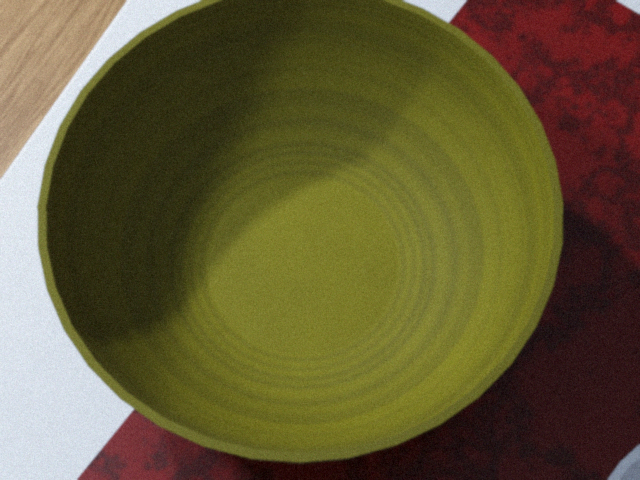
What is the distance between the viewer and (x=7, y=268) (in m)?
0.516

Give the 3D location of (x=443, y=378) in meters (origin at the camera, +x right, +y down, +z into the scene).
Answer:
(0.042, 0.047, 0.473)

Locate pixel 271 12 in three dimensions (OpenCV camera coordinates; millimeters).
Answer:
(-18, -83, 505)

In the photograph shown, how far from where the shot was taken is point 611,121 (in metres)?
0.539

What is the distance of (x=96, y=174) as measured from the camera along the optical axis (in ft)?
1.622

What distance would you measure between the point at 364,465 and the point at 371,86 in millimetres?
141

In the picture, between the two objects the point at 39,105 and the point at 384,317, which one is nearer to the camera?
the point at 384,317

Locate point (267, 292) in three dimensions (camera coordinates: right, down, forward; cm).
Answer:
(-1.9, 1.9, 50.8)

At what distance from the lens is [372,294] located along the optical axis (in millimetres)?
507

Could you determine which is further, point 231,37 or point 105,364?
point 231,37

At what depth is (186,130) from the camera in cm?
51.8

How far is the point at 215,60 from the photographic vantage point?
20.18 inches

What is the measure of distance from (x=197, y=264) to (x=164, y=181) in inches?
1.32

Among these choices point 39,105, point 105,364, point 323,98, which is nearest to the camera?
point 105,364

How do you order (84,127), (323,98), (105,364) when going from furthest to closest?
1. (323,98)
2. (84,127)
3. (105,364)

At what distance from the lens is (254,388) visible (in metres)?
0.488

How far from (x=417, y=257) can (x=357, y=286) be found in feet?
0.081

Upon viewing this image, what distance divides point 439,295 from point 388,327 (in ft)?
0.072

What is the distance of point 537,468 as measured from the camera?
0.485 metres

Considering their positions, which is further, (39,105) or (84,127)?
(39,105)

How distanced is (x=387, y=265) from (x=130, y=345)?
0.328ft

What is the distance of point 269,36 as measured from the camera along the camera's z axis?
1.681ft

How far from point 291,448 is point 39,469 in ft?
0.317
